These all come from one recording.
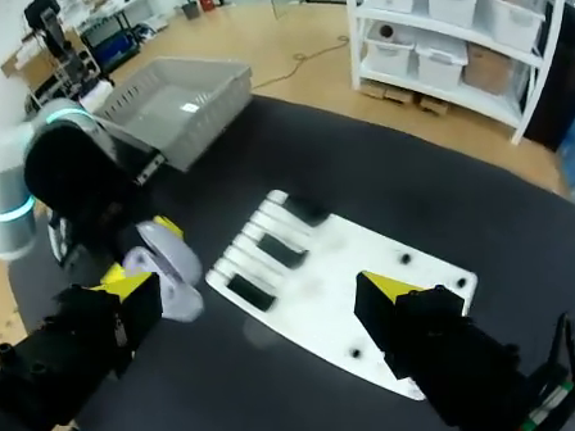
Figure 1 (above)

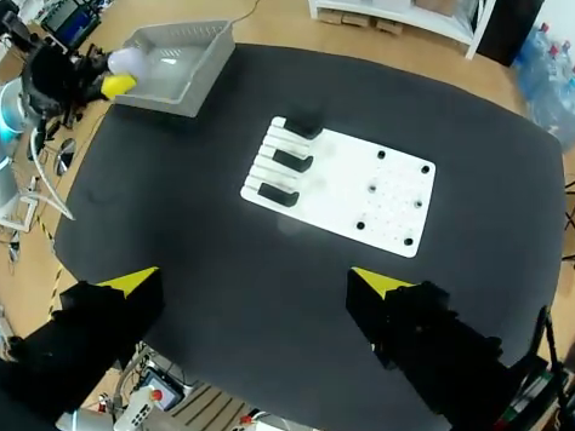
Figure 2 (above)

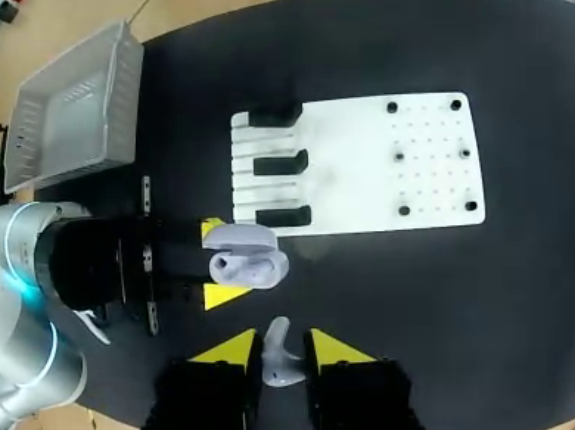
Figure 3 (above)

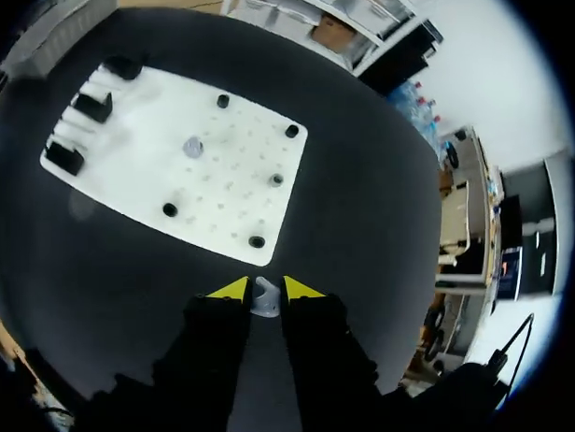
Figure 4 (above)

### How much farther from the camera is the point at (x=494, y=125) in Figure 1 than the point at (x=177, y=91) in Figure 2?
78.8 cm

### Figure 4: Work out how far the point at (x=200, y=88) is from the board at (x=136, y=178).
around 11.6 cm

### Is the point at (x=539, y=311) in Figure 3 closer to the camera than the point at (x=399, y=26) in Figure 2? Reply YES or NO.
YES

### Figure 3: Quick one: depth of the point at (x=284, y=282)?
around 36.3 cm

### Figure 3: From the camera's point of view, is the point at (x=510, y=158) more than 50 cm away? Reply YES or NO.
NO

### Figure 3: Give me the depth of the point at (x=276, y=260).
around 19.4 cm

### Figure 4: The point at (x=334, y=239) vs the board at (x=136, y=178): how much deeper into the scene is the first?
around 8.3 cm

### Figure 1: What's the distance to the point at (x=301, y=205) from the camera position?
around 33.1 cm

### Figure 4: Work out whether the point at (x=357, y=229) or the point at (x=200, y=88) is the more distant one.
the point at (x=357, y=229)

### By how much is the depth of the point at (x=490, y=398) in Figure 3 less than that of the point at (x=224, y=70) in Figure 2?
19.8 cm

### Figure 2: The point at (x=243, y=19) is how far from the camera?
around 151.5 cm

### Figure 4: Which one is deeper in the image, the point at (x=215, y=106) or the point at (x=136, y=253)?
the point at (x=215, y=106)

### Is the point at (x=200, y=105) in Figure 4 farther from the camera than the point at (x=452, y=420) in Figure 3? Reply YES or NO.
NO

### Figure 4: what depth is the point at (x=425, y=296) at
around 31.1 cm

